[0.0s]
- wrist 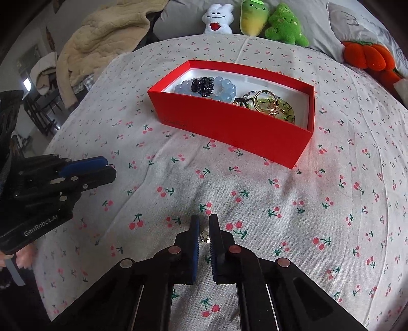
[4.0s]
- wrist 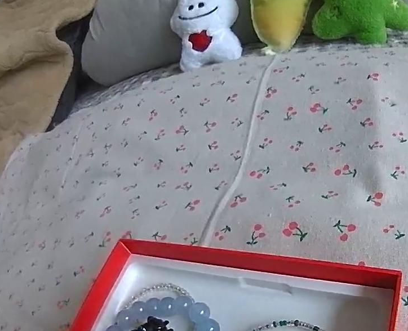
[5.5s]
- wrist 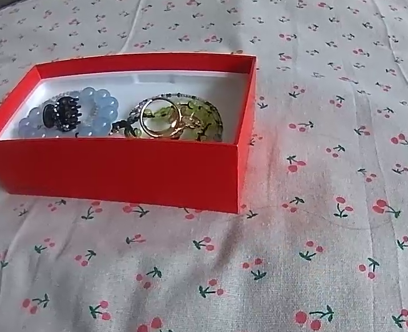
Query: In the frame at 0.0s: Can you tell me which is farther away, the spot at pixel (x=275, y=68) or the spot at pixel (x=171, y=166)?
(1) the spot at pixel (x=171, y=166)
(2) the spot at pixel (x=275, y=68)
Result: (2)
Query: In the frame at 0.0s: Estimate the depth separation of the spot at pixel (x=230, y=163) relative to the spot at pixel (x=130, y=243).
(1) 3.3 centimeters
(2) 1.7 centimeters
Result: (1)
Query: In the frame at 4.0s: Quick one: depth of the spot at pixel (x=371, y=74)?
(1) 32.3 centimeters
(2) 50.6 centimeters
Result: (1)
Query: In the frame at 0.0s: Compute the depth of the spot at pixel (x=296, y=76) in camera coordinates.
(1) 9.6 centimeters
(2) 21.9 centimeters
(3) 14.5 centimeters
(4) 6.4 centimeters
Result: (2)
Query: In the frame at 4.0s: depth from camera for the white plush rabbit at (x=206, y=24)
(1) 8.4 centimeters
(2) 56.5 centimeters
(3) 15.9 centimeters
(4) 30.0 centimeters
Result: (2)
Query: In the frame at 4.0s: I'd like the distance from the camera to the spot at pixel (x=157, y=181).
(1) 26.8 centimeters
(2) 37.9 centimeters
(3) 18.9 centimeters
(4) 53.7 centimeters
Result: (2)
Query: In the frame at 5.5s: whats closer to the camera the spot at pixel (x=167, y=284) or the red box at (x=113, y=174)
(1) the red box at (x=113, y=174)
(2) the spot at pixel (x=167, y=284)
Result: (2)
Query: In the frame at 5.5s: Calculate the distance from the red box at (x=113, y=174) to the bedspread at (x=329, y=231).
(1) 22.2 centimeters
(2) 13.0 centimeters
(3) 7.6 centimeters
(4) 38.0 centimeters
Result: (2)
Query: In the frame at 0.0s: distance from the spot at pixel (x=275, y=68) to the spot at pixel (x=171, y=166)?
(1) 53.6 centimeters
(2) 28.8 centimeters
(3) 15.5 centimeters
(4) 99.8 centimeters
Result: (2)
